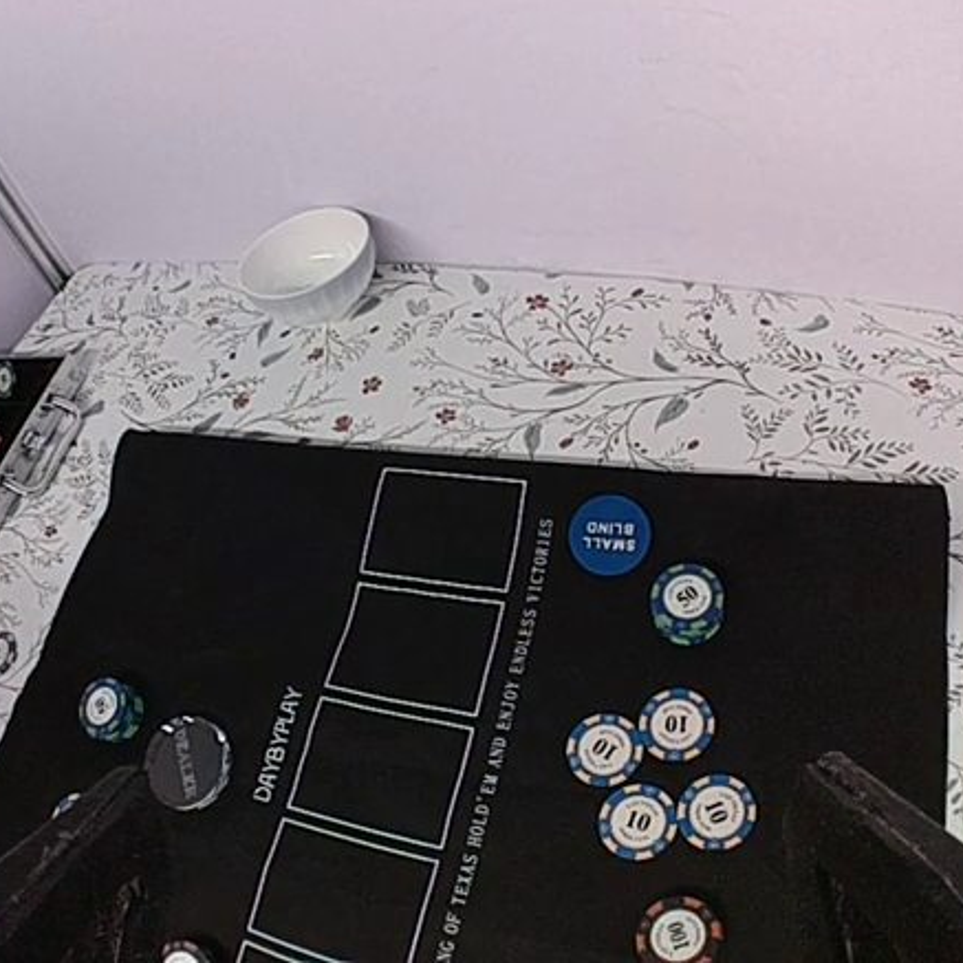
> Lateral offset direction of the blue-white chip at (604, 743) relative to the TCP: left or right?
Right
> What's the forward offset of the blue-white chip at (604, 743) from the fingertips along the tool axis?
7.8 in
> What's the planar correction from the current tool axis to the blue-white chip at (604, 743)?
2.8 in right / 8.5 in down
